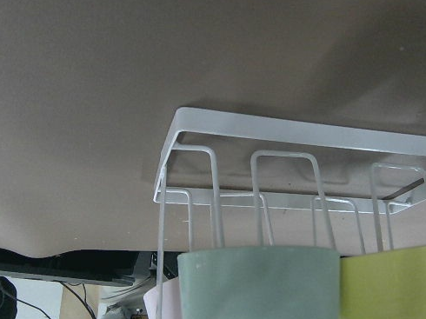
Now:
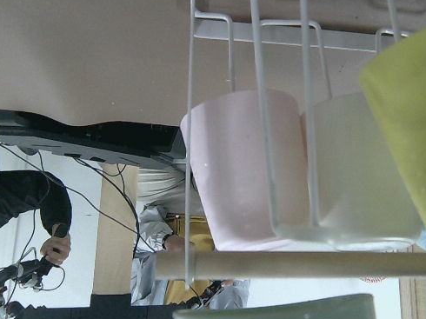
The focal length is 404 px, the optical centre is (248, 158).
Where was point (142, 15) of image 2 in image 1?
[105, 188]
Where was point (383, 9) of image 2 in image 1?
[313, 182]
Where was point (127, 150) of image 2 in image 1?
[89, 276]
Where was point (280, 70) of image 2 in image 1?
[233, 215]
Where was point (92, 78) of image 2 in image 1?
[57, 224]
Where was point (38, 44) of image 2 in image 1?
[7, 206]
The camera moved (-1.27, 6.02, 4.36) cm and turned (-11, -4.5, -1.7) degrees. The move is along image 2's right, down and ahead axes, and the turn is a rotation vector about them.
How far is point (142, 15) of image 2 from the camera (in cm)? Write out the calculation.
In image 1: (105, 188)
Lens distortion: small
Without the rotation = (105, 188) rotated by (11, 4.5, 1.7) degrees = (140, 107)
Shift in y = 107 - 15 = 92 px
Pixels from centre = 107 - 158 = -51 px
Depth = (focal length * move down - pixels from centre * move ahead) / shift = (404 * 6.02 - (-51) * 4.36) / 92 = (2432.08 - (-222.36)) / 92 = 2654.44 / 92 = 28.9 cm
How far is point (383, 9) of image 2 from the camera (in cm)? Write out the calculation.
In image 1: (313, 182)
Lens distortion: small
Without the rotation = (313, 182) rotated by (11, 4.5, 1.7) degrees = (347, 106)
Shift in y = 106 - 9 = 97 px
Pixels from centre = 106 - 158 = -52 px
Depth = (focal length * move down - pixels from centre * move ahead) / shift = (404 * 6.02 - (-52) * 4.36) / 97 = (2432.08 - (-226.72)) / 97 = 2658.8 / 97 = 27.4 cm
